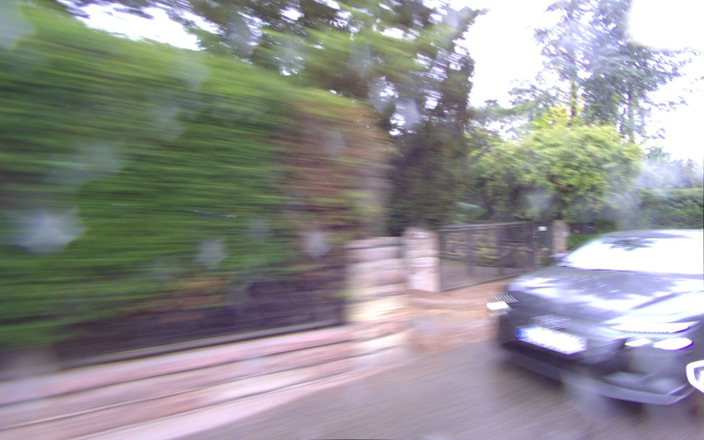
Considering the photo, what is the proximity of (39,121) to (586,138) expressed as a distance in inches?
450

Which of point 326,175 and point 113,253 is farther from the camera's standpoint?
point 326,175

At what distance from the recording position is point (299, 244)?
3.24m

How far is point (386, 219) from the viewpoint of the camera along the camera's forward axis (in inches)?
312

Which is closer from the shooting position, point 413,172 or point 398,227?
point 413,172

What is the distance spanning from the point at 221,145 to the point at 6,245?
138cm

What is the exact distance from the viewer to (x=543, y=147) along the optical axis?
11210mm

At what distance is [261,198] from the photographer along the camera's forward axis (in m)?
2.91

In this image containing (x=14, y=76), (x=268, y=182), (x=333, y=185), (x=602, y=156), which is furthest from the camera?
(x=602, y=156)

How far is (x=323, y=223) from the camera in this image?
3483 mm

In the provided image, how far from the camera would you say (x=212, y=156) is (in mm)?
2672

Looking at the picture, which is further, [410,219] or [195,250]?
[410,219]

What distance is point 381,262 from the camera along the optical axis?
3.84 m

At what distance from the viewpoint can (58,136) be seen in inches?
85.5

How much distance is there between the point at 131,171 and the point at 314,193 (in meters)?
1.44

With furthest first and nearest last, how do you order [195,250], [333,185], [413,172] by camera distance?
[413,172] → [333,185] → [195,250]

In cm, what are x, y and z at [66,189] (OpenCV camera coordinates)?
(-178, -20, 222)

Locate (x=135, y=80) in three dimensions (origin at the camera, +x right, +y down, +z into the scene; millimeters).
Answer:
(-1427, -894, 2357)

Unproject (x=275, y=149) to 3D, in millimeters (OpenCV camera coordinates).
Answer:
(-671, -594, 3055)

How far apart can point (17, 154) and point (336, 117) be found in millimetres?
2279

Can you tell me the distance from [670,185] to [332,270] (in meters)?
13.5

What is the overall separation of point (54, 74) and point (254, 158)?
128cm

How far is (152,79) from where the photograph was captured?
2409 millimetres
